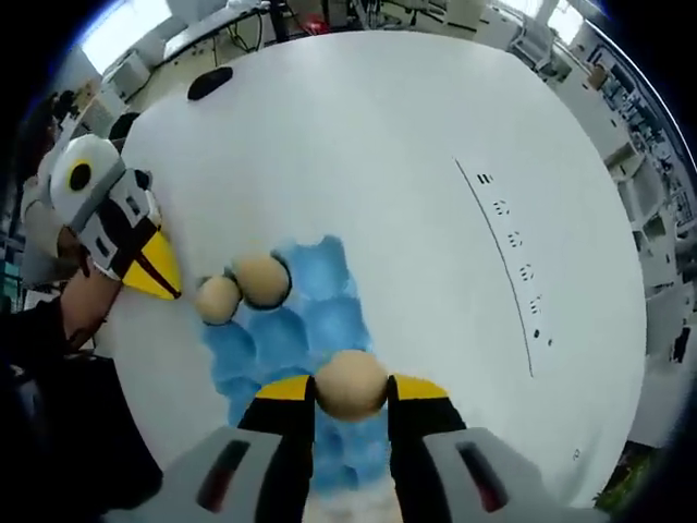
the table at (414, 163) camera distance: 24.3 centimetres.
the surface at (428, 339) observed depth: 20.7 centimetres.
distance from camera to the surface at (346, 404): 9.6 centimetres.
